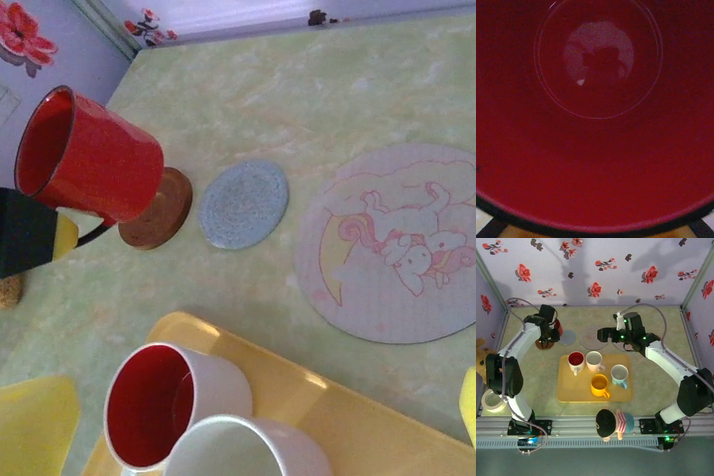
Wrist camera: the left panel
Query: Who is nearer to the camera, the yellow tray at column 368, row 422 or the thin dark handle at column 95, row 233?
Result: the yellow tray
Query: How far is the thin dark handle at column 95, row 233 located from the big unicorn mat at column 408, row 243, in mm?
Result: about 254 millimeters
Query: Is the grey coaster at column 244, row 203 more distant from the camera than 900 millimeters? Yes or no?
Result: no
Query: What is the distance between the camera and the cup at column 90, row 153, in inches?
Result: about 11 inches
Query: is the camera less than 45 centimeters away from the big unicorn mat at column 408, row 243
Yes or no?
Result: yes
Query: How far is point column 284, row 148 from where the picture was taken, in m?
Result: about 0.42 meters
